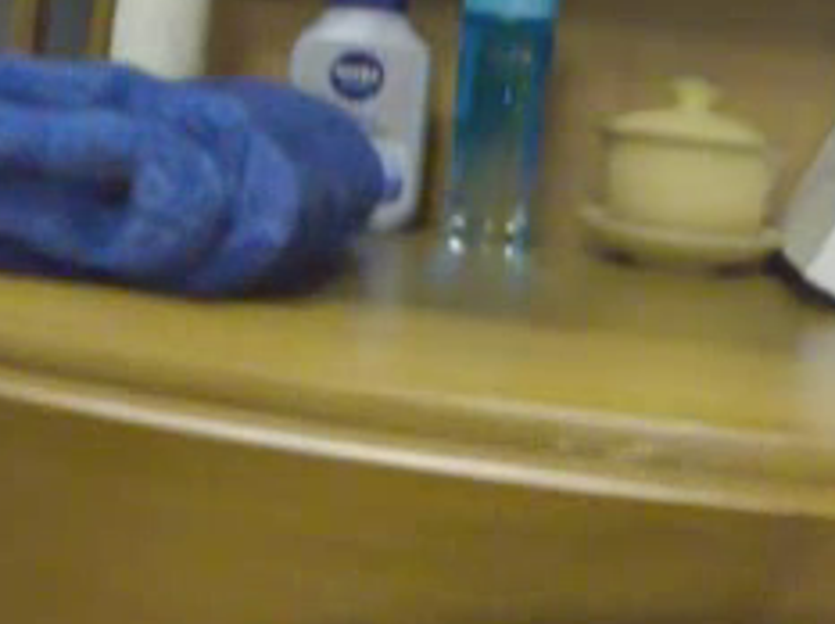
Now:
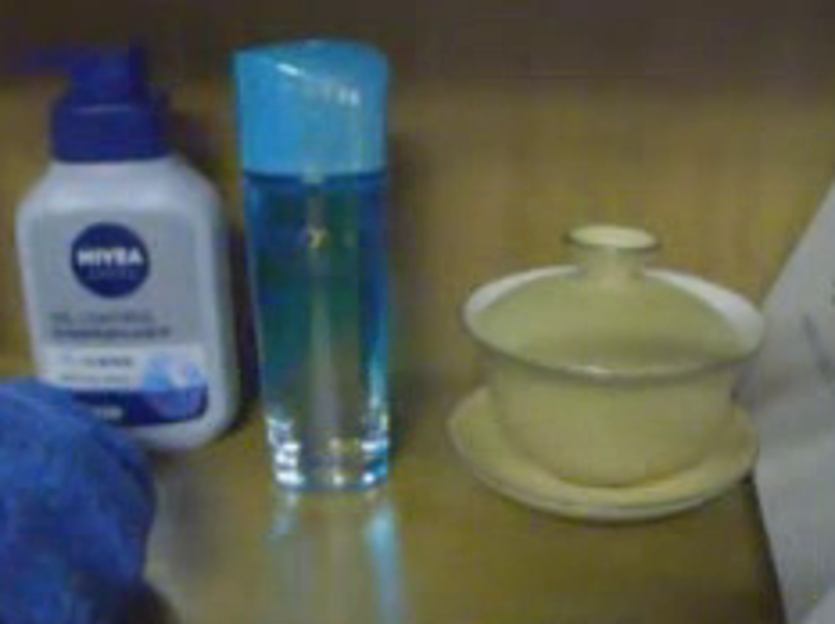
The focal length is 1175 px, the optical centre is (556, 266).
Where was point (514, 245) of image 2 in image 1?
[629, 107]
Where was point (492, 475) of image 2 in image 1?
[603, 227]
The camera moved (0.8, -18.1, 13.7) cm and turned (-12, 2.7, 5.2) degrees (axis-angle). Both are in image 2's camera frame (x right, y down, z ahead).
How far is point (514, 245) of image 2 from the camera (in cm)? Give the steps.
In image 1: (629, 107)
Lens distortion: too large to triangulate
Depth by eye ~ 40.0 cm
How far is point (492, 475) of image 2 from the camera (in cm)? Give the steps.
In image 1: (603, 227)
Lens distortion: too large to triangulate
Depth by eye ~ 31.6 cm
